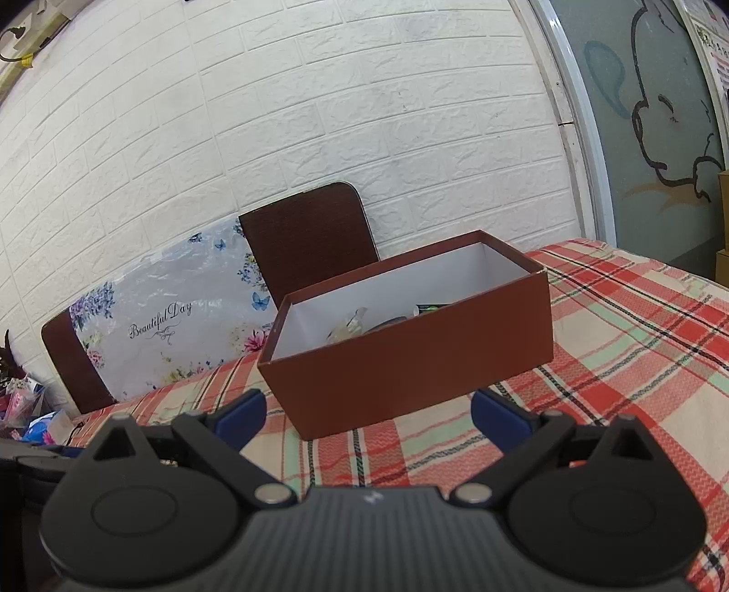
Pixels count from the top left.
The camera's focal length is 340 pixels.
**Question:** Could you estimate how far the surface at (x=281, y=29) is from the camera (m)? Number only.
**Answer:** 0.435

**Question:** how far away is the surface at (x=169, y=234) from the camera in this shot
Measure in m. Number only.
**Answer:** 0.528

**Question:** Which is further into the scene, the surface at (x=339, y=291) or the surface at (x=494, y=300)?
**Answer:** surface at (x=339, y=291)

**Question:** Which is further off, the surface at (x=317, y=55) or the surface at (x=630, y=148)?
**Answer:** surface at (x=630, y=148)

